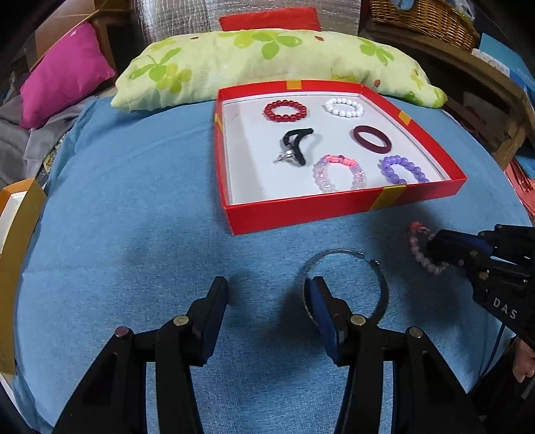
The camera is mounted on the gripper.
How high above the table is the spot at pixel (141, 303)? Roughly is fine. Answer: 0 cm
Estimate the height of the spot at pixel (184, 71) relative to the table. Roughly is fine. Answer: 6 cm
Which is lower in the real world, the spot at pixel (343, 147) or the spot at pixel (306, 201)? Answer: The spot at pixel (343, 147)
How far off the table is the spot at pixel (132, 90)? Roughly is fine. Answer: 6 cm
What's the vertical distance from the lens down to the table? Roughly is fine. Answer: 13 cm
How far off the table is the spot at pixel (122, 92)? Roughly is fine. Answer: 7 cm
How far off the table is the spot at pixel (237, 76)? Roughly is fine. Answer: 4 cm
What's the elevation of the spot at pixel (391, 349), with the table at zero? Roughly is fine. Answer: 5 cm
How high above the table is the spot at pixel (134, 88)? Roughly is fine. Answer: 6 cm
